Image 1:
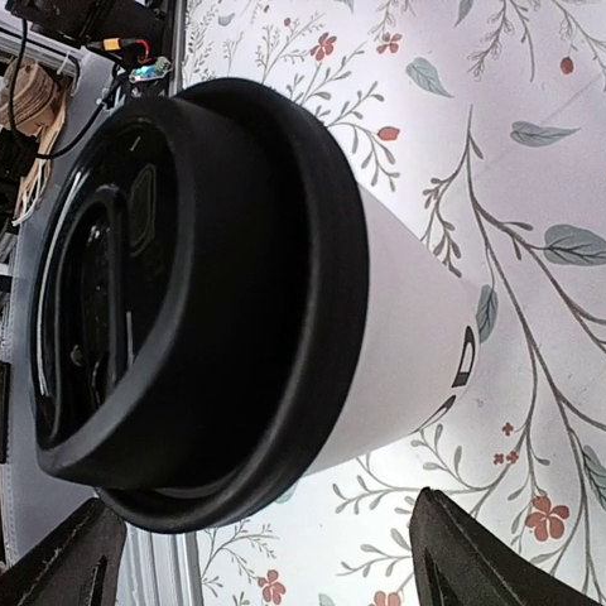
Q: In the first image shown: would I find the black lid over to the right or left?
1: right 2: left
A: 2
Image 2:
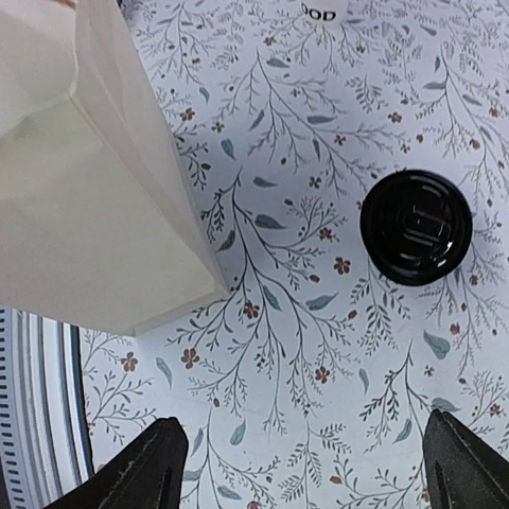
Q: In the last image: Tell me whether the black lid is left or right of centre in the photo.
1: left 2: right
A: 2
